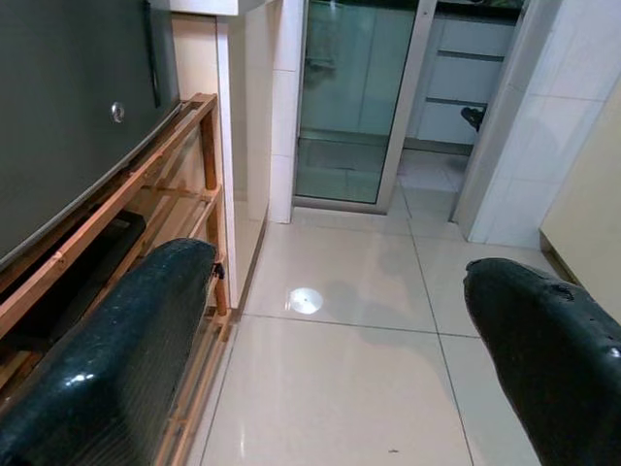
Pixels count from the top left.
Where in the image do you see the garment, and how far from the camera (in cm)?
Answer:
Not in this picture
Can you see whether the point at (564,177) or the point at (548,325) is farther from the camera?
Answer:
The point at (564,177)
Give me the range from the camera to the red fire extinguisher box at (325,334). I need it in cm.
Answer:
Not visible
